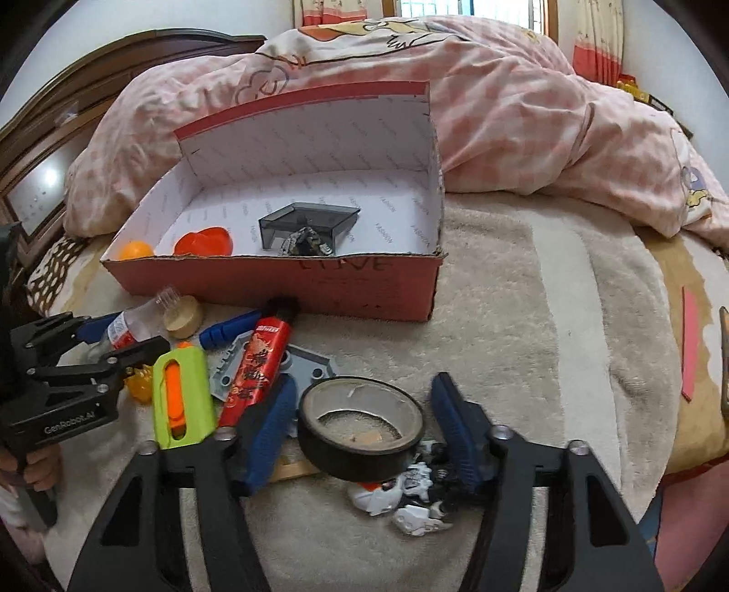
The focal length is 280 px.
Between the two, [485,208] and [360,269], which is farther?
[485,208]

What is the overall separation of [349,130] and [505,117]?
5.66 inches

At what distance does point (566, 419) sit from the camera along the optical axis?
0.106m

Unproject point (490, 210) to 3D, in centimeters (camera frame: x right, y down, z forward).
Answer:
(11.5, -8.8, 22.9)

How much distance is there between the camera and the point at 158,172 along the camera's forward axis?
0.270 metres

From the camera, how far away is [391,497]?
84 millimetres

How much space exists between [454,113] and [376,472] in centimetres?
27.6

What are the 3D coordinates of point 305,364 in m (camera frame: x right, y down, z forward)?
(-0.032, 0.031, 0.143)

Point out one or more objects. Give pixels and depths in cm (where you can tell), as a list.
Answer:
- black tape roll [361, 426]: 11.9 cm
- bottle [136, 321]

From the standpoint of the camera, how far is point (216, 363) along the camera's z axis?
148mm

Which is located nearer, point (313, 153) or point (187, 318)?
point (187, 318)

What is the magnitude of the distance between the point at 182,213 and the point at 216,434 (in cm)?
29.4

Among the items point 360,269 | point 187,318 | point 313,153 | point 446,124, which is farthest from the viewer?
point 313,153

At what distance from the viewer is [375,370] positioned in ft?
0.455

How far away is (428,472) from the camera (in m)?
0.088

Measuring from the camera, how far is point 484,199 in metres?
0.239

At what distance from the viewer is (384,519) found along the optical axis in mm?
91

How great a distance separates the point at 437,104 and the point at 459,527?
1.011ft
